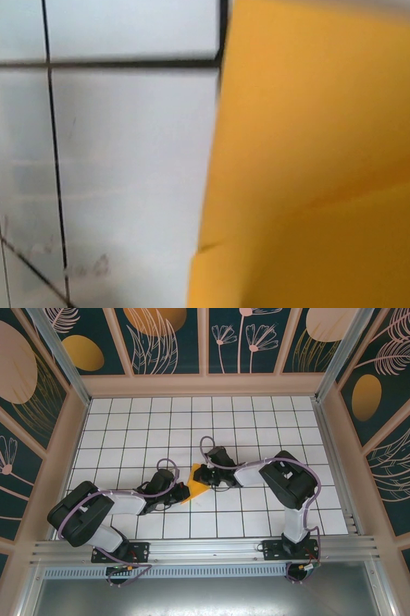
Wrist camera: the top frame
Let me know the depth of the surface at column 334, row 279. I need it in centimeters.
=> 7.1
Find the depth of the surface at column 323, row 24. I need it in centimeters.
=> 6.9
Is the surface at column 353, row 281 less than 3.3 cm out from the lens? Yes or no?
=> no
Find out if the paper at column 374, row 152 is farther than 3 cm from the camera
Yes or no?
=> yes
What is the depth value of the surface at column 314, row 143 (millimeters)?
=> 72
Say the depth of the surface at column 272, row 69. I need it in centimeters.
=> 7.7
